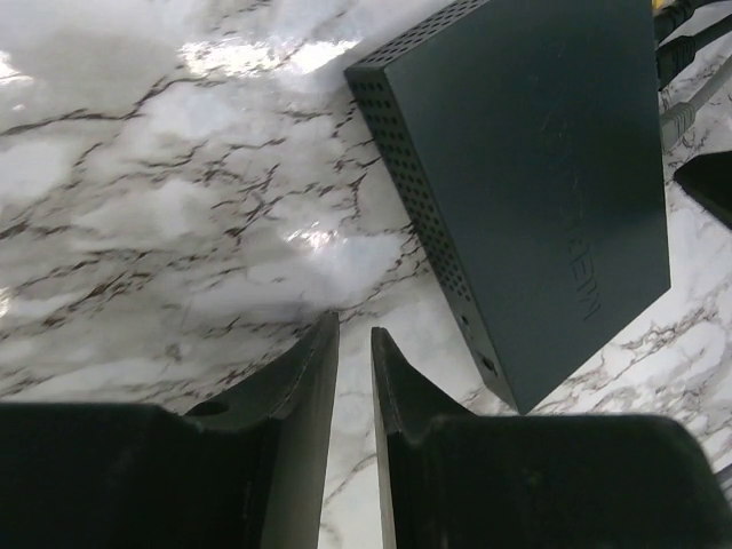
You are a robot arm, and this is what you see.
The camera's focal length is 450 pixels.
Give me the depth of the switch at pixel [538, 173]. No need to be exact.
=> The switch at pixel [538, 173] has a depth from the camera of 15 centimeters.
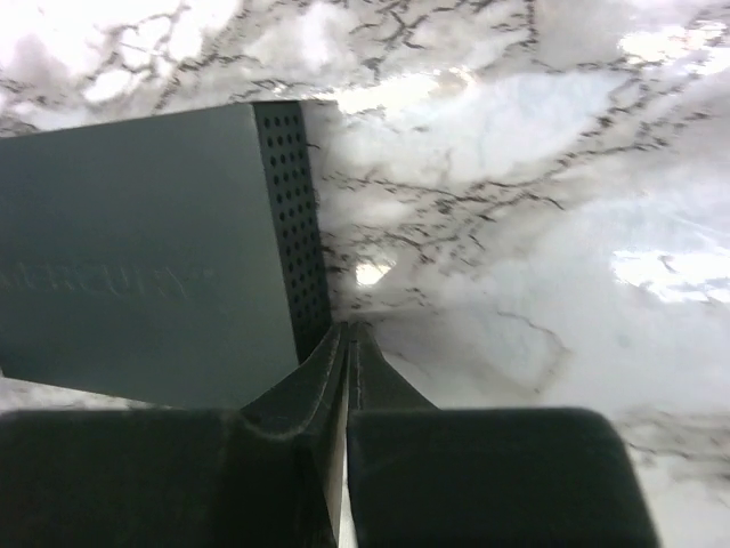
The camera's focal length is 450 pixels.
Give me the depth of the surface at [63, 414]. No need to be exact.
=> The surface at [63, 414] has a depth from the camera of 3 centimeters.
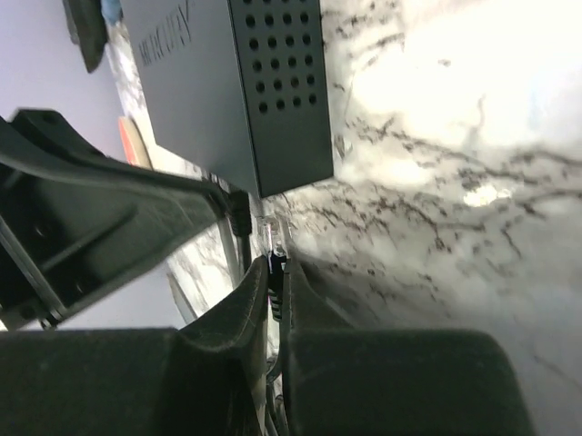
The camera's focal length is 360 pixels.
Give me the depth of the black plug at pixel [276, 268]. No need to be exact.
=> The black plug at pixel [276, 268] has a depth from the camera of 13 centimeters.
